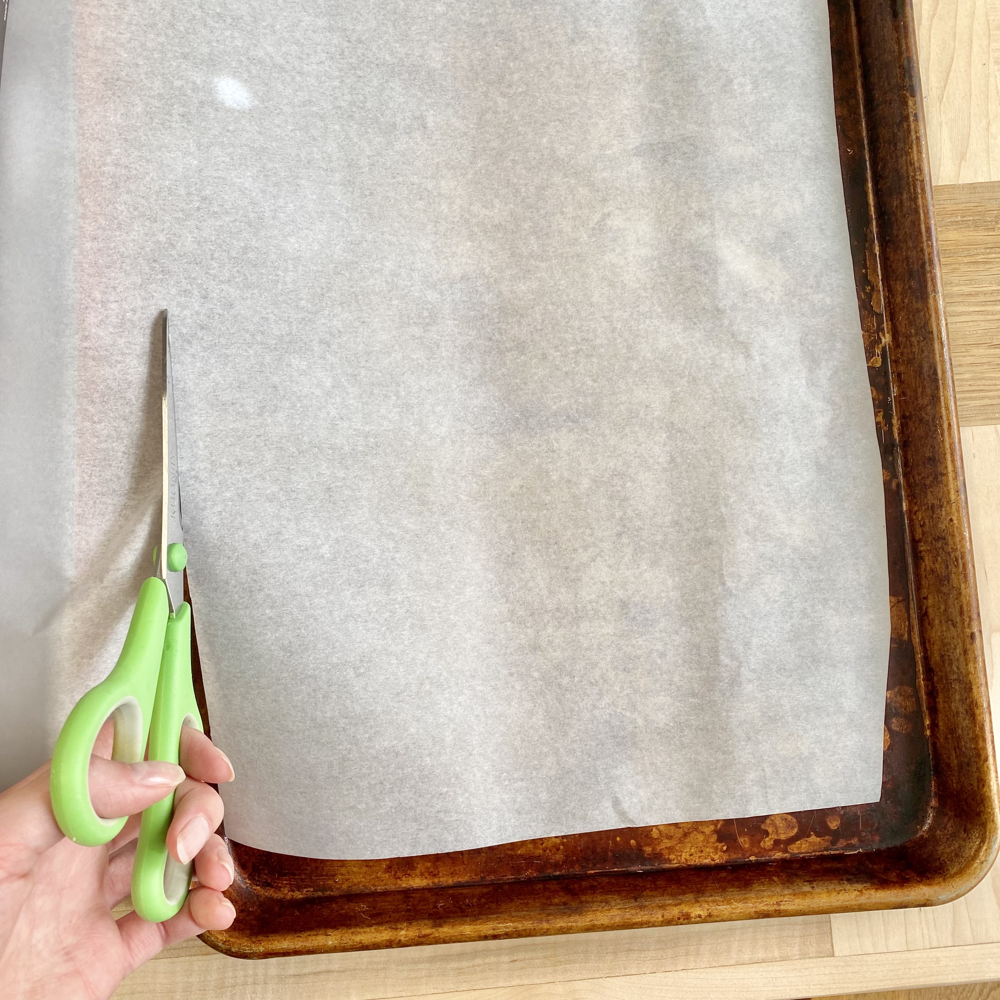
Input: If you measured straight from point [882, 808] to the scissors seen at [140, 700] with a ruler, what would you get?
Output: Roughly 0.296 meters.
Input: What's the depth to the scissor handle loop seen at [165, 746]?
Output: It's roughly 0.385 meters from the lens.
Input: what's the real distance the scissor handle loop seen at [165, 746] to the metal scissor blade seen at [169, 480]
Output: Estimated: 0.097 meters.
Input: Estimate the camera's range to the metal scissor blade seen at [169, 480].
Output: Somewhere near 0.419 meters.
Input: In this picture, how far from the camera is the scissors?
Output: It's about 0.371 meters away.
